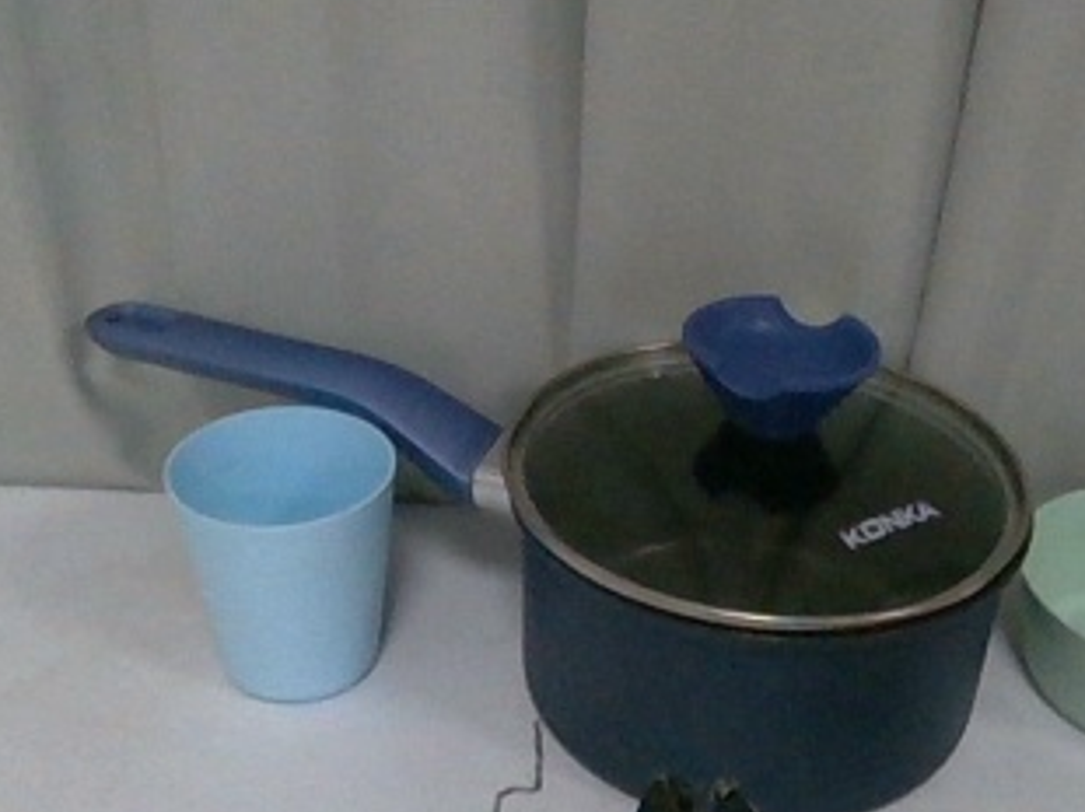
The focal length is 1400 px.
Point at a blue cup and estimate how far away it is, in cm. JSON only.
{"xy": [278, 491], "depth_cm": 50.0}
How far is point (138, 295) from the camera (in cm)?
53.2
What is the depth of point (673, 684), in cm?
41.9
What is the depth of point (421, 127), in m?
0.477
